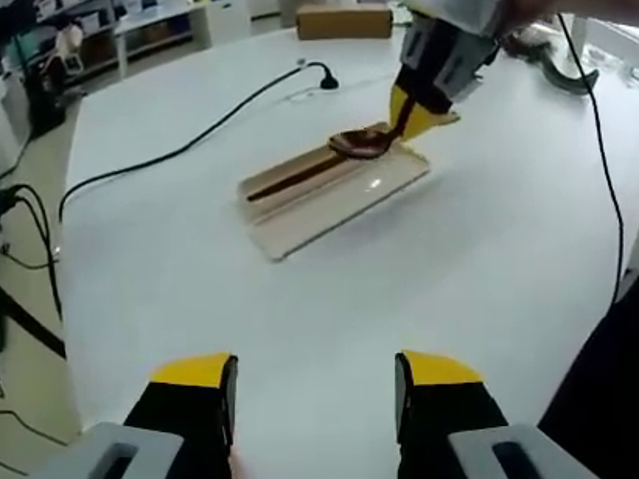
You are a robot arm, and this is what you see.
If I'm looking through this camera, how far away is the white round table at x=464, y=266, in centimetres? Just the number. 30.6
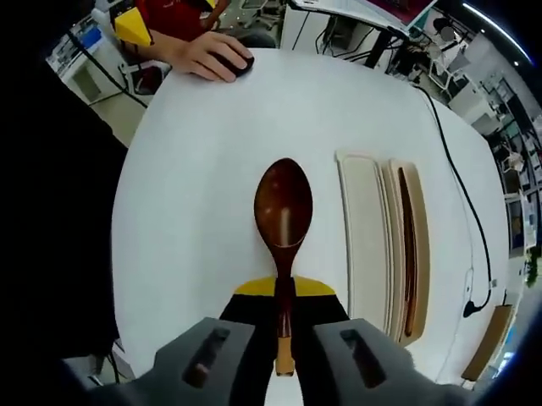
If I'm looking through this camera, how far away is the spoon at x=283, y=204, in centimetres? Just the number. 12.4
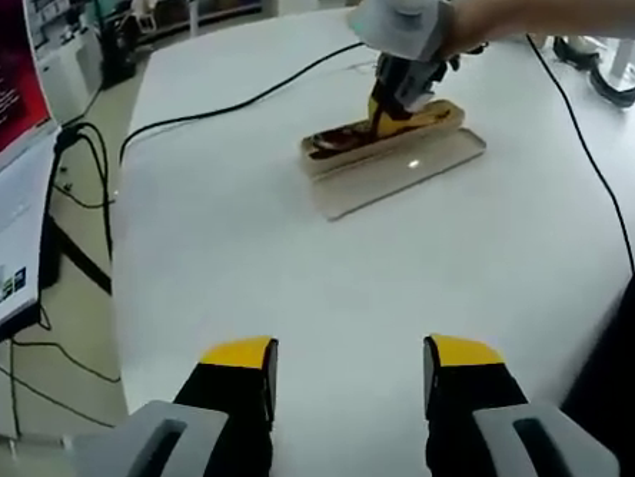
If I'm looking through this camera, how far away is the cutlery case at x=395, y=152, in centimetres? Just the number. 35.3
